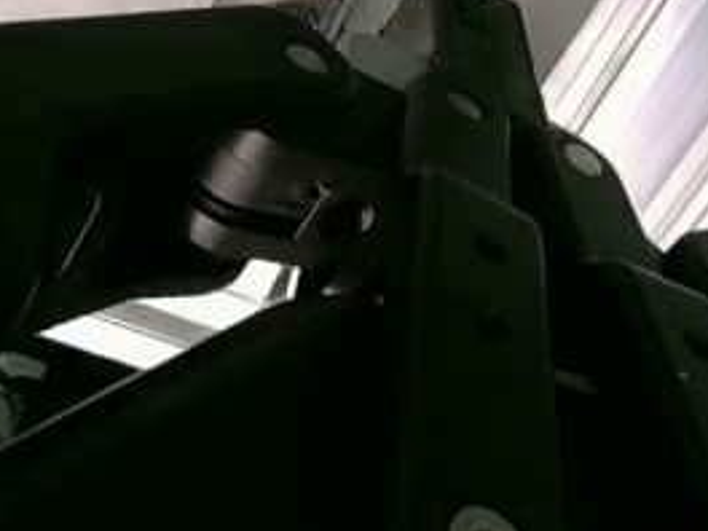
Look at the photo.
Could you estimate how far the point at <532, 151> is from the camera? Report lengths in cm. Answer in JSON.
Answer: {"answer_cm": 12.9}
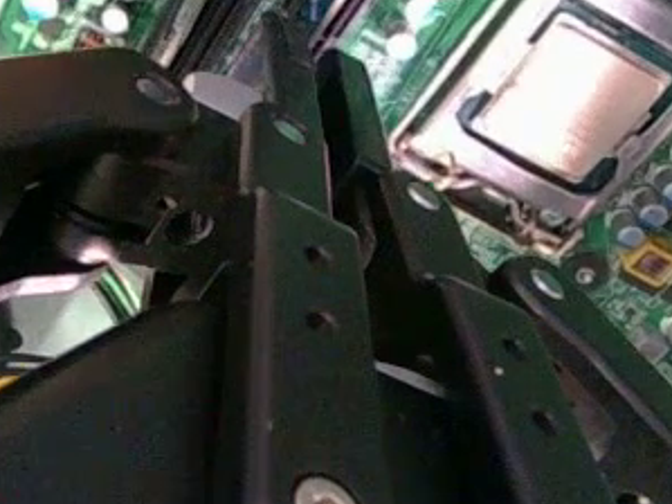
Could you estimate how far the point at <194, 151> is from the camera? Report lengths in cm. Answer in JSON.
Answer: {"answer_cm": 12.1}
